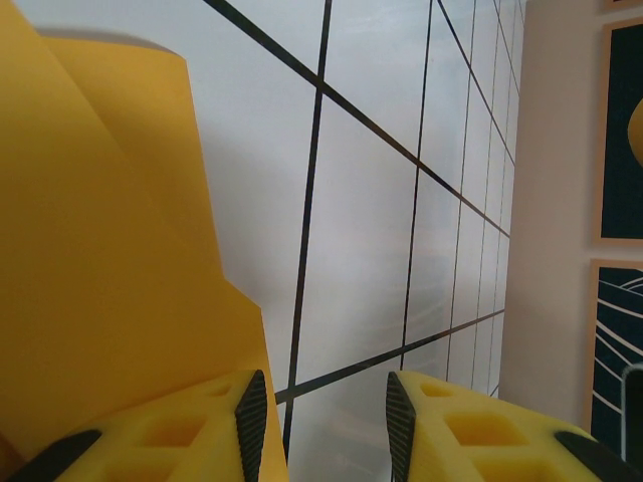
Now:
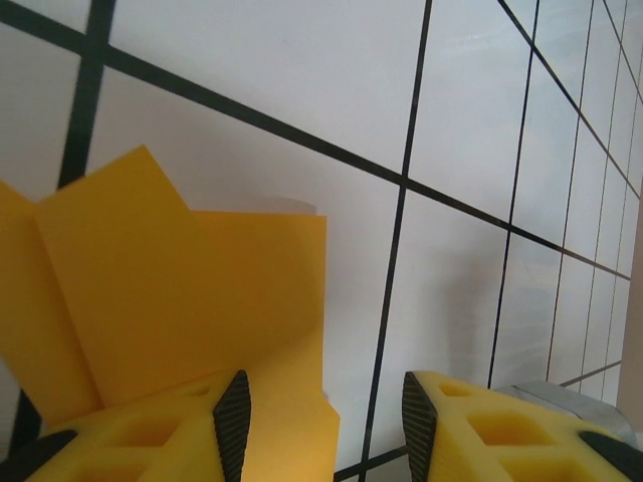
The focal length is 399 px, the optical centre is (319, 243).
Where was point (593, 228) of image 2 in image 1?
[482, 183]
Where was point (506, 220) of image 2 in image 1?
[415, 154]
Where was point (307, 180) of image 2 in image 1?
[216, 48]
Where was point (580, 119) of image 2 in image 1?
[471, 77]
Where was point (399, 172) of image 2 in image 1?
[315, 72]
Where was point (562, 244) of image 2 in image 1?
[460, 191]
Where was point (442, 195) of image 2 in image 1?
[357, 111]
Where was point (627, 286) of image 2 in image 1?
[507, 243]
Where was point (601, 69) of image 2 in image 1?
[485, 35]
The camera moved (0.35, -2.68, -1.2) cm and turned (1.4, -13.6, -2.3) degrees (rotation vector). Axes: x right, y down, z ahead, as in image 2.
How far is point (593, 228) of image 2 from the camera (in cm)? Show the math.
Same point in image 1: (482, 183)
Lens distortion: small
With the camera's turn undone = (482, 183) rotated by (-1.4, 13.6, 2.3) degrees = (609, 195)
Parallax in y = 195 - 228 = -33 px
Pixels from centre = 195 - 243 = -48 px
Depth = (focal length * move down - pixels from centre * move ahead) / parallax = (399 * (-2.68) - (-48) * (-1.2)) / (-33) = (-1069.32 - 57.6) / (-33) = -1126.92 / (-33) = 34.1 cm
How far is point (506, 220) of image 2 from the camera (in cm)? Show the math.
Same point in image 1: (415, 154)
Lens distortion: small
With the camera's turn undone = (415, 154) rotated by (-1.4, 13.6, 2.3) degrees = (526, 163)
Parallax in y = 163 - 220 = -57 px
Pixels from centre = 163 - 243 = -80 px
Depth = (focal length * move down - pixels from centre * move ahead) / parallax = (399 * (-2.68) - (-80) * (-1.2)) / (-57) = (-1069.32 - 96) / (-57) = -1165.32 / (-57) = 20.4 cm
